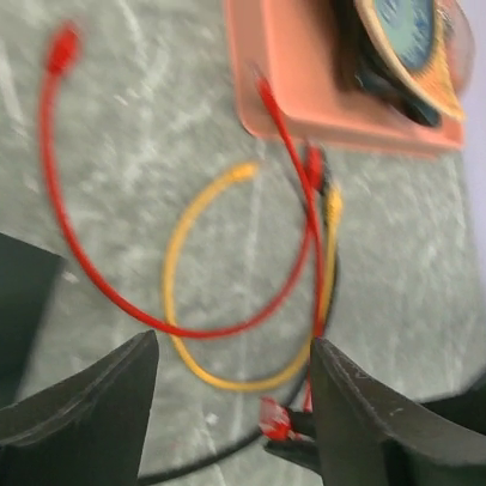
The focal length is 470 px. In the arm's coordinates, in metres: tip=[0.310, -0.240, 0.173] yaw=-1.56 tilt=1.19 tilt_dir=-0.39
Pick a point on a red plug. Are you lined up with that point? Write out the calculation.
Red plug: pixel (65, 44)
Where the gripper would land, going straight down: (47, 348)
Gap right in the image ≈ -0.010 m, ignoring height (the point only appears right of the landing spot because of the viewpoint)
Gap up in the image ≈ 0.173 m
Image right, in the arm's axes = (cos(yaw), sin(yaw)) = (cos(-1.56), sin(-1.56)) = (0.011, -1.000)
Image up, in the arm's axes = (-sin(yaw), cos(yaw)) = (1.000, 0.011)
Move = gap right · image right + gap up · image up = -0.010 · (0.011, -1.000) + 0.173 · (1.000, 0.011) = (0.173, 0.012) m
Goal = tip + move = (0.310, -0.240) + (0.173, 0.012) = (0.483, -0.228) m
Length of the move = √(0.173² + 0.012²) = 0.173 m
Lined up (within 0.02 m)? 0.173 ≥ 0.02, so no
